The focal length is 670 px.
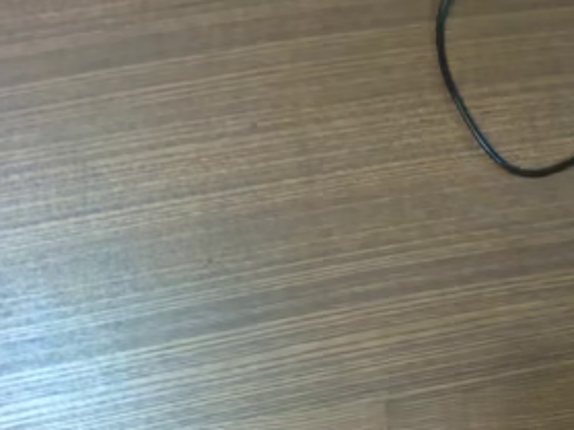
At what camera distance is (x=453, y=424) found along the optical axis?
292mm

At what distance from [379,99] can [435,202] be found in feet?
0.195

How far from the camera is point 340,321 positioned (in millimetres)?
311

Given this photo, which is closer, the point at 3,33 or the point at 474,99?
the point at 474,99

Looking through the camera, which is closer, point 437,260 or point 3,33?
point 437,260

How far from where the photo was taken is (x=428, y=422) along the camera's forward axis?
0.294 meters

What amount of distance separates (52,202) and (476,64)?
21.9 cm

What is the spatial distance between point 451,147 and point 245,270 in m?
0.117

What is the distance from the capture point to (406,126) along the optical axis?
0.332 meters

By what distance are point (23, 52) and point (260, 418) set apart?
8.59 inches

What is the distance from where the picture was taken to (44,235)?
13.33 inches

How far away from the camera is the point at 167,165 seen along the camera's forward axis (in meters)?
0.340

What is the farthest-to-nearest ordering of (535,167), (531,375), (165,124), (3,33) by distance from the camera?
(3,33)
(165,124)
(535,167)
(531,375)

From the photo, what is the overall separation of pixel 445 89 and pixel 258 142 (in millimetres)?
97

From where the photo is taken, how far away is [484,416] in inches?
11.49

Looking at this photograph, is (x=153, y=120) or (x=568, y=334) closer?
(x=568, y=334)

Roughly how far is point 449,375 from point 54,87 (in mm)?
240

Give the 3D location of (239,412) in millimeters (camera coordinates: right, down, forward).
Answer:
(-21, 91, 306)

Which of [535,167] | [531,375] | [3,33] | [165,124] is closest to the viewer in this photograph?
[531,375]

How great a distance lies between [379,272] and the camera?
315 mm

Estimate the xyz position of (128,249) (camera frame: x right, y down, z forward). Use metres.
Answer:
(-0.074, 0.017, 0.332)

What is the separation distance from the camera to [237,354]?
0.313 m

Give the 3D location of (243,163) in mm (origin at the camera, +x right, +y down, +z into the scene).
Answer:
(-20, -24, 336)
